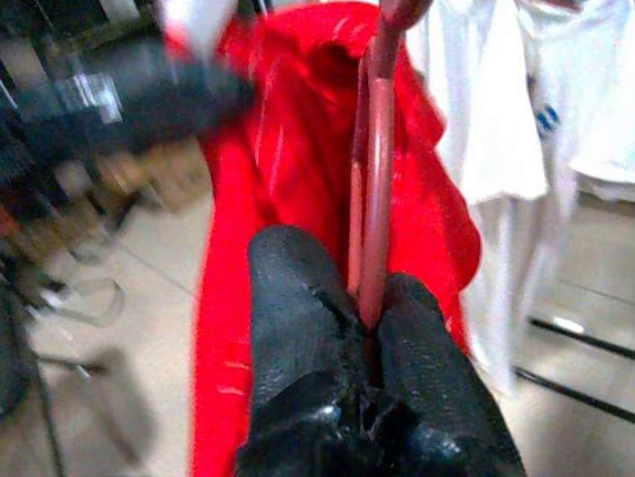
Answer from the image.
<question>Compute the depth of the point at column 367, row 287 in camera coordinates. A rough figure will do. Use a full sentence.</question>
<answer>Looking through the camera, the point at column 367, row 287 is about 79 mm away.</answer>
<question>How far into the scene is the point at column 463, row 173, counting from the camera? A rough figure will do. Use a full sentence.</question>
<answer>Measured from the camera, the point at column 463, row 173 is 589 mm away.</answer>
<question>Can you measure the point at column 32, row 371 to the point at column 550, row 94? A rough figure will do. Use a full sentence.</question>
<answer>The real-world distance between the point at column 32, row 371 and the point at column 550, row 94 is approximately 985 mm.</answer>
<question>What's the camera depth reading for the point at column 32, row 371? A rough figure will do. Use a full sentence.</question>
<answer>From the look of it, the point at column 32, row 371 is 853 mm from the camera.</answer>
